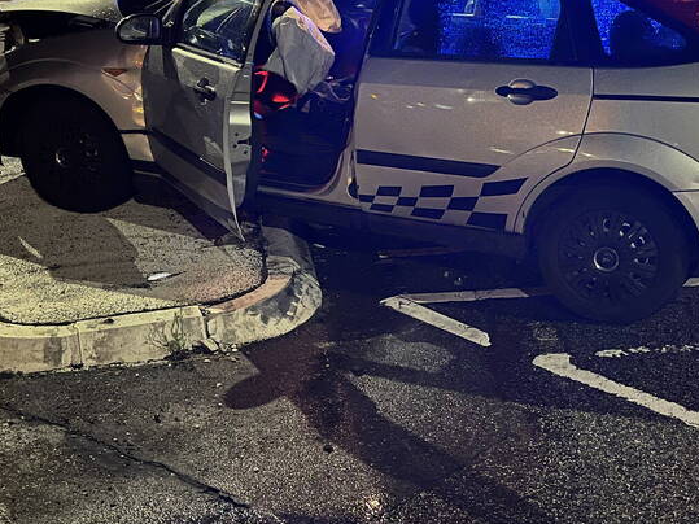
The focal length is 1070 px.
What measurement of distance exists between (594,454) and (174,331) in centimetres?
188

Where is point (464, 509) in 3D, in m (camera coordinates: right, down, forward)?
(0.36, 0.78, 3.34)

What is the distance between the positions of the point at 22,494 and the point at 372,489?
1.13m

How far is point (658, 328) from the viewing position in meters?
4.77

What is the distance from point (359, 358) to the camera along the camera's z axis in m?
4.52

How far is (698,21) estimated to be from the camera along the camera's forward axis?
444cm

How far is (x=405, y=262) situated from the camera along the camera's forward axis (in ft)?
18.8

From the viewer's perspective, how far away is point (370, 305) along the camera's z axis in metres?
5.13

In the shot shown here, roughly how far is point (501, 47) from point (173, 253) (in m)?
1.99

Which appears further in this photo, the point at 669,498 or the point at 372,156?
the point at 372,156

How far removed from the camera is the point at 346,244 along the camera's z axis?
6.01 m

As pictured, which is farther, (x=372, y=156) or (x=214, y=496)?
(x=372, y=156)

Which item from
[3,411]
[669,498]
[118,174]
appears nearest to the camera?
[669,498]

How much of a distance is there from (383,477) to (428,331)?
1332 mm

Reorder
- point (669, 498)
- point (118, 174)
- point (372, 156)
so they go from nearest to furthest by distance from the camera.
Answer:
point (669, 498) → point (372, 156) → point (118, 174)

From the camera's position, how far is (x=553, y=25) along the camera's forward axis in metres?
4.66

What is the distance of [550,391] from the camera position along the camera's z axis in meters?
4.17

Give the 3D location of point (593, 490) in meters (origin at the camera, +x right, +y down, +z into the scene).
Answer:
(0.79, 0.74, 3.41)

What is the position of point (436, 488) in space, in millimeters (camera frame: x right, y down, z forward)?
(284, 737, 3469)

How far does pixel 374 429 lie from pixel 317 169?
70.9 inches

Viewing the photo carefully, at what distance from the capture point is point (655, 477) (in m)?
3.48

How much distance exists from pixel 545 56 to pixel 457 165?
2.03 ft

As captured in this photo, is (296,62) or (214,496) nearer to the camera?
(214,496)
